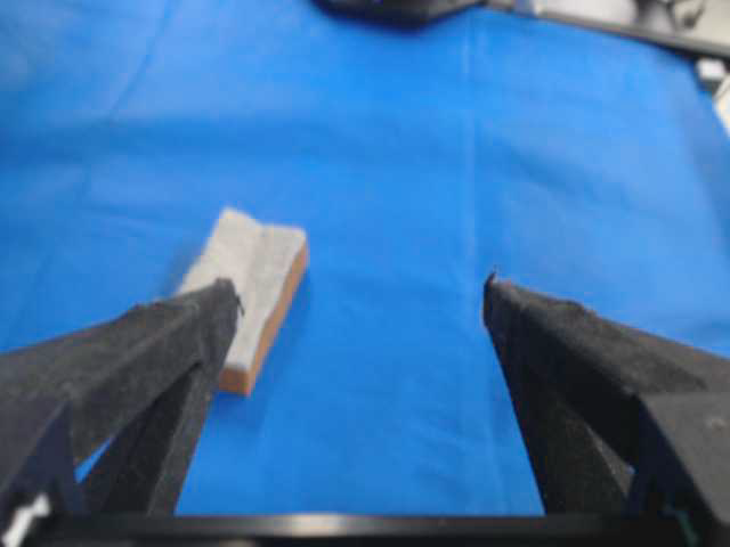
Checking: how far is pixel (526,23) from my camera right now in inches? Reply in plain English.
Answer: Around 28.3 inches.
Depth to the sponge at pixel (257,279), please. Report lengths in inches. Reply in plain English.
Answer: Roughly 16.1 inches.
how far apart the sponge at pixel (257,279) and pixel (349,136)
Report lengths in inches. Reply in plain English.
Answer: Estimated: 7.5 inches.
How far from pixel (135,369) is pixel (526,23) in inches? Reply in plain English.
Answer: About 27.3 inches.
